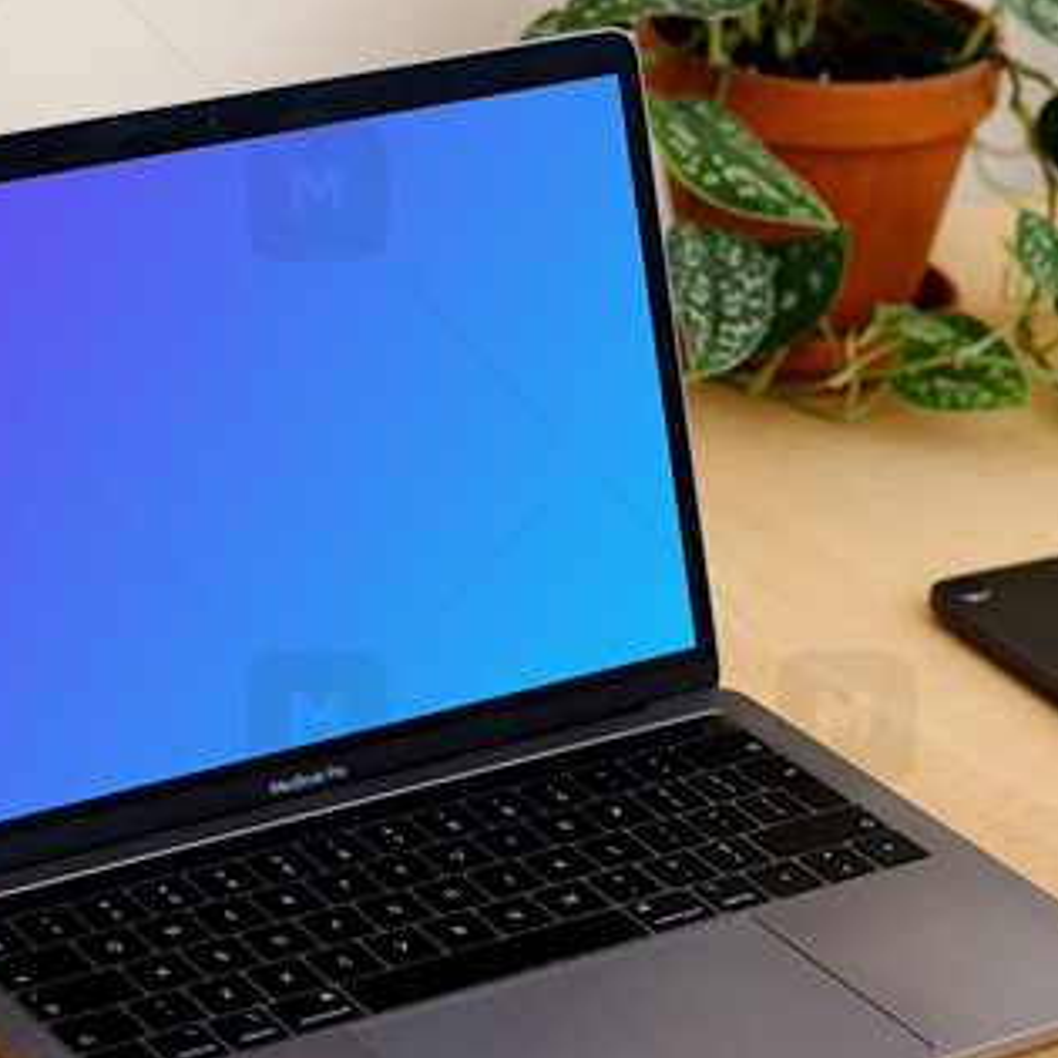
[INFO] the laptop keyboard depth from viewpoint: 4.2 ft
[INFO] depth reading for the silver macbook pro laptop: 4.3 ft
[INFO] depth of the terracotta pot at pixel x=848, y=162: 5.0 ft
[INFO] the terracotta pot at pixel x=848, y=162 → the silver macbook pro laptop at pixel x=344, y=666 length: 1.0 ft
[INFO] point-to-point distance pixel x=35, y=693–the laptop keyboard at pixel x=418, y=898: 0.4 ft
[INFO] depth at pixel x=834, y=972: 4.1 ft
[INFO] pixel x=995, y=932 z-depth: 4.2 ft
[INFO] pixel x=35, y=693 z-depth: 4.2 ft
